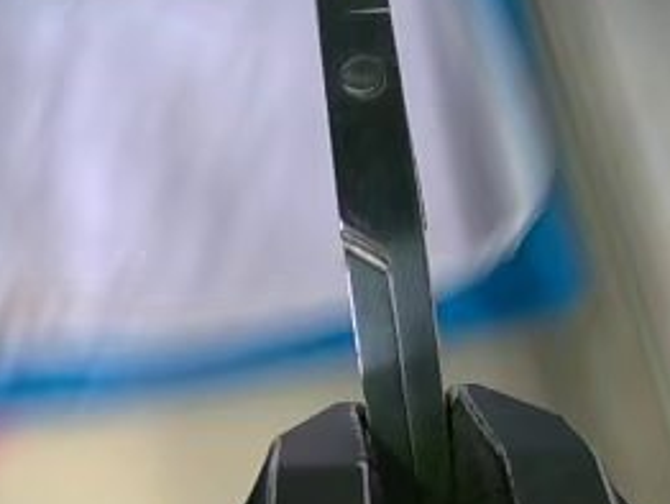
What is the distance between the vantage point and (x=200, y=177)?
0.182 m

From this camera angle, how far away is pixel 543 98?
203 millimetres

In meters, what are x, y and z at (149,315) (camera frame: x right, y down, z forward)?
(-0.032, 0.011, 0.171)

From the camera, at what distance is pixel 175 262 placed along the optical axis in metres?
0.175

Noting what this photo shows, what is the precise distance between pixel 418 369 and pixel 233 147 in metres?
0.102

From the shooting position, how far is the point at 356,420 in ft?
0.291

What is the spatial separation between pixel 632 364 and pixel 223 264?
0.077 metres

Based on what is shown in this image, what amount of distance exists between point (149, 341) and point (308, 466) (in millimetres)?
97

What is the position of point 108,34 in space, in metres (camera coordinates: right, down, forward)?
(-0.041, -0.039, 0.188)

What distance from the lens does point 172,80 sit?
0.187 m

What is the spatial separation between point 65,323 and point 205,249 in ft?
0.090

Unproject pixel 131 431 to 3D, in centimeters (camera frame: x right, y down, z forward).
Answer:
(-3.4, 3.0, 16.5)

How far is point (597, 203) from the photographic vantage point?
7.79 inches

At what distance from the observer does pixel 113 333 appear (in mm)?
169

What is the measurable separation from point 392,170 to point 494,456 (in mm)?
33

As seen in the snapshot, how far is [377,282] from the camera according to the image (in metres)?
0.095

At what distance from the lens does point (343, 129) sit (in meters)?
0.103

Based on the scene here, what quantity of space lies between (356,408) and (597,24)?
0.149 meters
